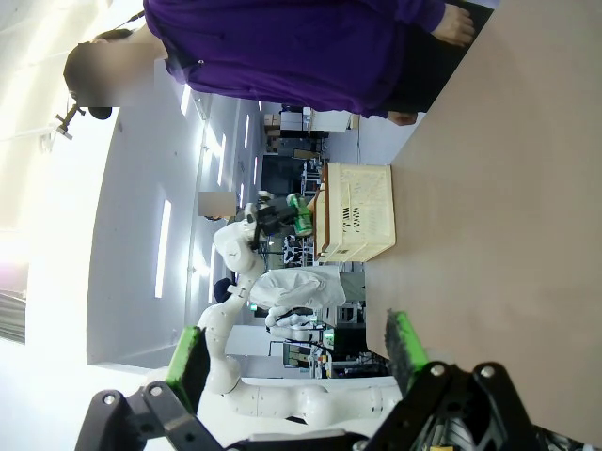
### Give me the depth of the spot at column 220, row 149.
about 4.74 meters

### Depth of the spot at column 369, row 279 from the viewer?
about 1.29 meters

### Please tell me the depth of the spot at column 421, row 338 as seen from the camera.
about 0.74 meters

### i need the depth for the spot at column 544, row 306
about 0.34 meters

### The spot at column 161, row 267 and the spot at column 421, row 338: distance?
about 2.85 meters

